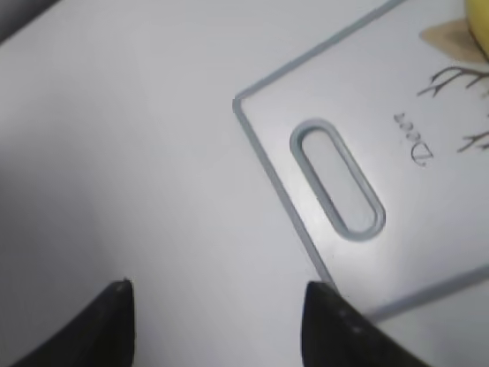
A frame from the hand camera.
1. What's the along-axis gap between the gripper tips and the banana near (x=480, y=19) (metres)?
0.221 m
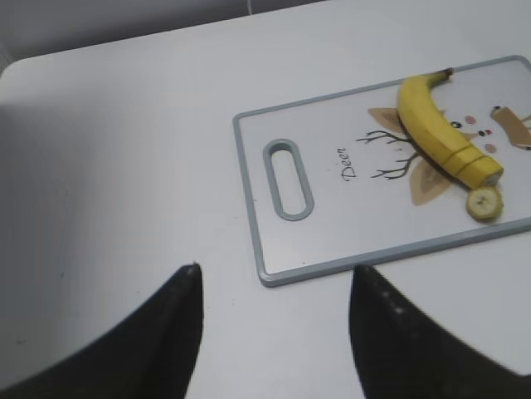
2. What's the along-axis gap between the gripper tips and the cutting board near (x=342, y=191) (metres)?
0.272 m
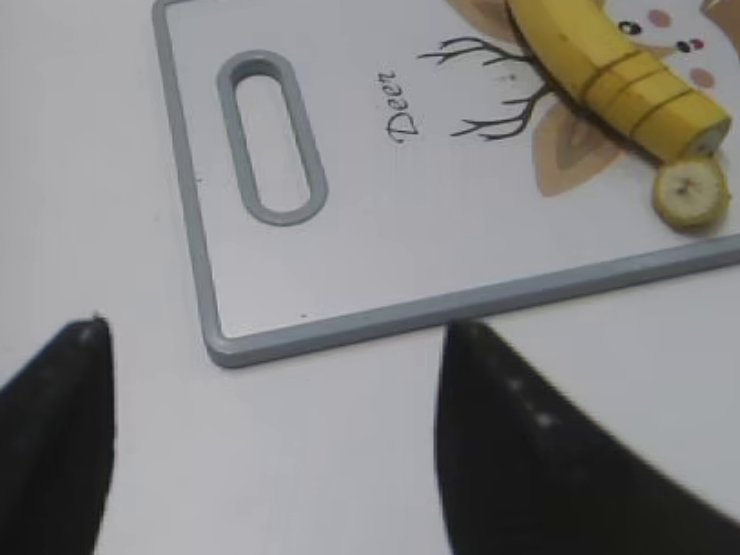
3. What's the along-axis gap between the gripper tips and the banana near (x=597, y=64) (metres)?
0.282 m
